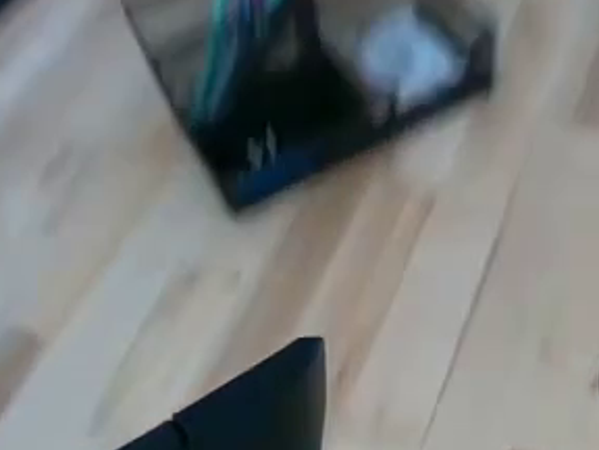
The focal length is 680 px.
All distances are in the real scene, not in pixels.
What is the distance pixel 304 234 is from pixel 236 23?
0.13 m

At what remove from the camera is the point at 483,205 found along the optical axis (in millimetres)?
413

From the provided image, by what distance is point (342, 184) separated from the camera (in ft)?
1.45

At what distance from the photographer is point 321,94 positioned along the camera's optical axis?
1.471ft

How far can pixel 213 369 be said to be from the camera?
15.00 inches

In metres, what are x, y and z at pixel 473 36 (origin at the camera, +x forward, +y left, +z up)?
(0.468, -0.123, 0.133)

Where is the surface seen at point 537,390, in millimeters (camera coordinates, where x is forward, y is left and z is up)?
(339, -126, -88)

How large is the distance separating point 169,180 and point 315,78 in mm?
118

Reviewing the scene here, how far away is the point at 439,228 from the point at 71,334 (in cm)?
22.4

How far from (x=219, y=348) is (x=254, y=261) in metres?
0.06

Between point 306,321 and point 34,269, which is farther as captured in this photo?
point 34,269

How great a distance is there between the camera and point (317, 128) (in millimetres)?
440

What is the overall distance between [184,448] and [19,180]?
455mm

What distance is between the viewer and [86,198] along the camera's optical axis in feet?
1.54

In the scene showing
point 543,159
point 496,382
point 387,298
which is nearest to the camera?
point 496,382

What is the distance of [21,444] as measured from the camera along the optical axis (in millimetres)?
376

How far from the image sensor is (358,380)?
0.36 metres

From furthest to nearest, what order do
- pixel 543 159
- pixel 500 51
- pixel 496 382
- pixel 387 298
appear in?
pixel 500 51, pixel 543 159, pixel 387 298, pixel 496 382

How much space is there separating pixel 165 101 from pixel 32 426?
0.24 m

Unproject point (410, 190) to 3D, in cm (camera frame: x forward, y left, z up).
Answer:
(42.9, -7.2, 2.2)

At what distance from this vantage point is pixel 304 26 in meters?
0.43

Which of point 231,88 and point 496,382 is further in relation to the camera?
point 231,88

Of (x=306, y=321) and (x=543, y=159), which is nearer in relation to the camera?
(x=306, y=321)
